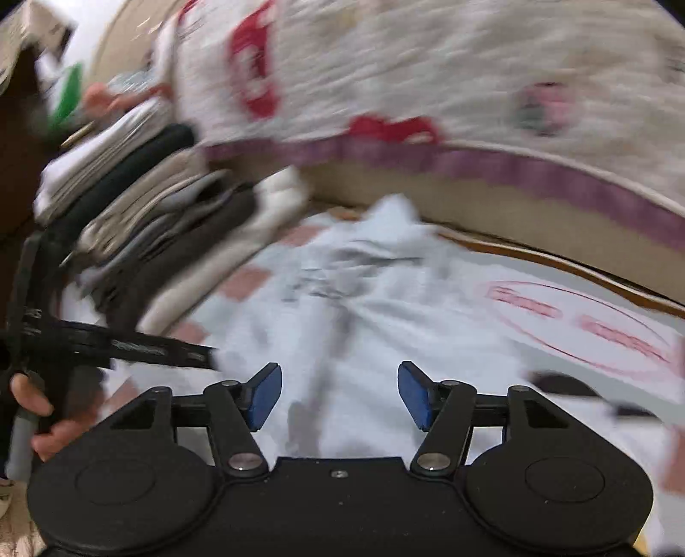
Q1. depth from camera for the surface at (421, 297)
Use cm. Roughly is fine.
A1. Depth: 37 centimeters.

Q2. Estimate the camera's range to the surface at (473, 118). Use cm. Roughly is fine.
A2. About 32 centimeters.

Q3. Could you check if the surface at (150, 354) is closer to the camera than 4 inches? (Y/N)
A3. N

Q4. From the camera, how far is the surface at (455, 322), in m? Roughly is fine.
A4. 0.33 meters from the camera.

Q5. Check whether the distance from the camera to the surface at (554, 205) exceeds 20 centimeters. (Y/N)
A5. Y

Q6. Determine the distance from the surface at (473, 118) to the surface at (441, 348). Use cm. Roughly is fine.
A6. approx 28 centimeters

